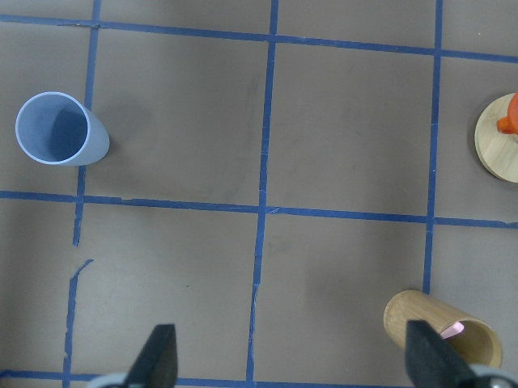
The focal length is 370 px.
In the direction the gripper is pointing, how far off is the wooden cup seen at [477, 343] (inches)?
10.2 in
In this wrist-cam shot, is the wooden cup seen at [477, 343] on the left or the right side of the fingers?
Right
